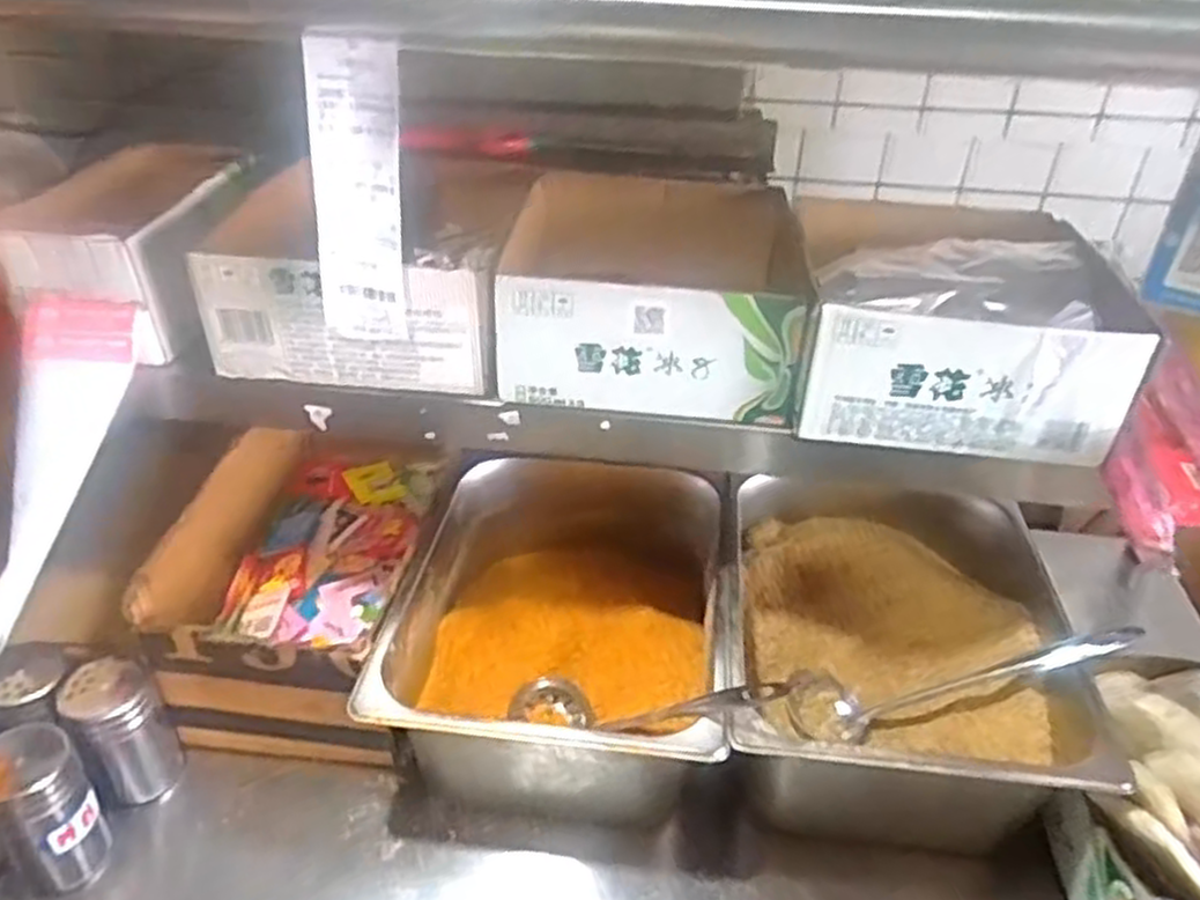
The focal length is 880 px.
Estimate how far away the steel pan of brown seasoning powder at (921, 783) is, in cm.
75.1
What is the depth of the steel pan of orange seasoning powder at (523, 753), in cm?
75.7
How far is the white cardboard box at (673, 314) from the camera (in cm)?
68.3
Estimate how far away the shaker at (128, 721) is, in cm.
70.3
